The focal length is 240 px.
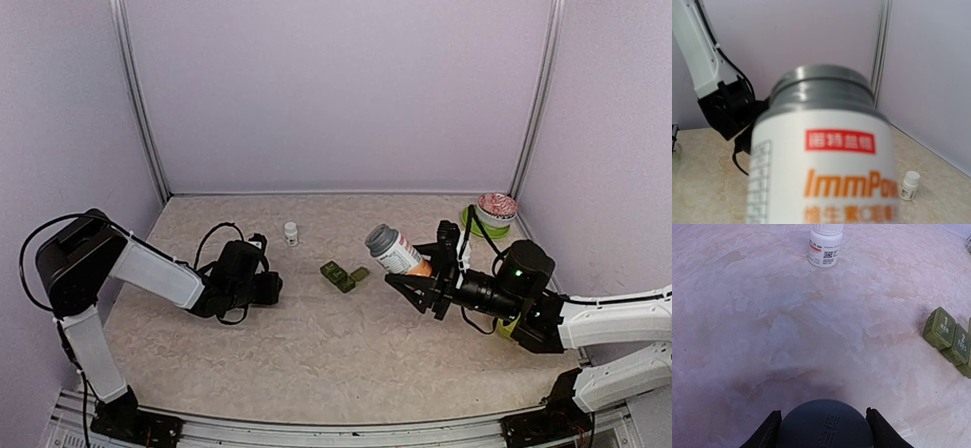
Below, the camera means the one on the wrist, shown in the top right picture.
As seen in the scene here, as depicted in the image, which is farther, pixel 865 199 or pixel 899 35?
pixel 899 35

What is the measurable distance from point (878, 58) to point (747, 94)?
669 millimetres

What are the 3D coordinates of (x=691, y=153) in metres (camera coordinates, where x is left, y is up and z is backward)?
(0.327, -0.106, -0.563)

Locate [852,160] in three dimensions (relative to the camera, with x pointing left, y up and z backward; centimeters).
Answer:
(-0.9, -1.2, -6.0)

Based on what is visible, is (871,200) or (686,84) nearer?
(871,200)

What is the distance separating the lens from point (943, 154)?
0.68m

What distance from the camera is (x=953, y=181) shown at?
54.2 centimetres

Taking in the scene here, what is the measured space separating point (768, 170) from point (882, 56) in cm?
92.0

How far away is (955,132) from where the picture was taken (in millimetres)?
639

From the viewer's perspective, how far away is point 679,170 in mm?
494

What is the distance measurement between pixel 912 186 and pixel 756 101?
0.35 meters

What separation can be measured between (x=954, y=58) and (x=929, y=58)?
0.10 meters

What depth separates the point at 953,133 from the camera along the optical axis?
0.65 meters

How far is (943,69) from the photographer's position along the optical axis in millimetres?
664

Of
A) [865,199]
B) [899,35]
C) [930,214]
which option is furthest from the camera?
[899,35]

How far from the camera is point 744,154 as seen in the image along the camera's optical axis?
588mm

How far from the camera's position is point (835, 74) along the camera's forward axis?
77 mm

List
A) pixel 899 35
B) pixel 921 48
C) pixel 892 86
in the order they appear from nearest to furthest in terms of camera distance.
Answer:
1. pixel 921 48
2. pixel 899 35
3. pixel 892 86

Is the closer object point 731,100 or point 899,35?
point 731,100

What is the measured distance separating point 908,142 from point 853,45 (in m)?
0.40

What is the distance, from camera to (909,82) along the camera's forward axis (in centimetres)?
79.8

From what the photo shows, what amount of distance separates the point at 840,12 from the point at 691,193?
70.8 centimetres

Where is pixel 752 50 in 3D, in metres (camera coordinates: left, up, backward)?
(0.208, 0.193, -0.719)
